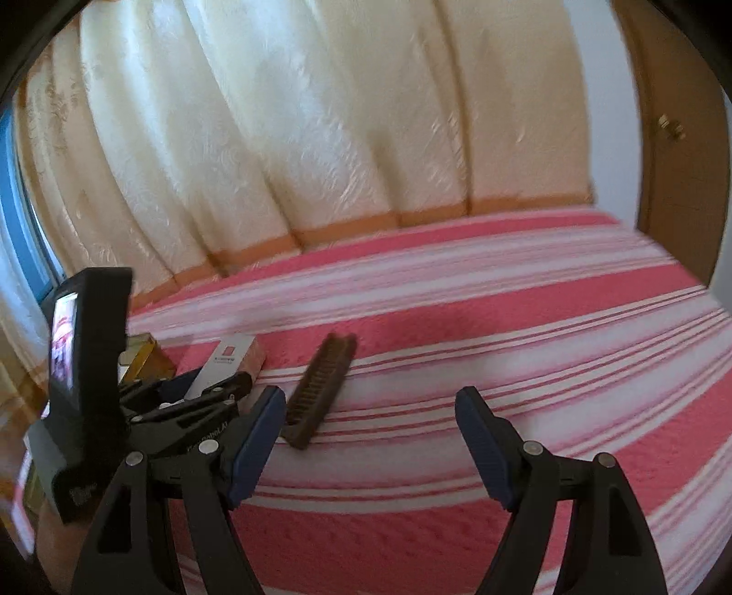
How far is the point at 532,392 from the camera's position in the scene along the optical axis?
0.513 feet

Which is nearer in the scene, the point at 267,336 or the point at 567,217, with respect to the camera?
the point at 267,336

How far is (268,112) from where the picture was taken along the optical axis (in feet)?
0.923

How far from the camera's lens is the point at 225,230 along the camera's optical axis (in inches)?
15.10

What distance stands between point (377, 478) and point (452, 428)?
5.4 cm

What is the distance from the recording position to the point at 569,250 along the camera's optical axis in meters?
0.269

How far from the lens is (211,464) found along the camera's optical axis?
0.062 meters

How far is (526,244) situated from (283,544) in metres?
0.371

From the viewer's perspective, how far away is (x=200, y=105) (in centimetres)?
23.9

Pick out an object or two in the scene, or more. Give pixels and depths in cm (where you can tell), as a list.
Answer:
- wooden door [677, 137]
- white box [227, 362]: 20.9 cm
- comb [320, 389]: 18.4 cm

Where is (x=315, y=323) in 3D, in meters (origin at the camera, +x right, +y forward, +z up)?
(-0.052, 0.270, -0.008)

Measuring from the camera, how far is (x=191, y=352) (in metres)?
0.281

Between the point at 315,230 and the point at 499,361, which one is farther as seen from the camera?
the point at 315,230

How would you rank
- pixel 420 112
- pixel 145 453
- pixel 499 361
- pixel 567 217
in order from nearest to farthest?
pixel 145 453 < pixel 499 361 < pixel 420 112 < pixel 567 217

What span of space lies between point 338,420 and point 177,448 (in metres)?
0.107

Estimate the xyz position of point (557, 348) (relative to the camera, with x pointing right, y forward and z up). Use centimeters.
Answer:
(14.1, 17.6, -2.5)

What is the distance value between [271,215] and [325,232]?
0.086 metres

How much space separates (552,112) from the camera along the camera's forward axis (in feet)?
0.860
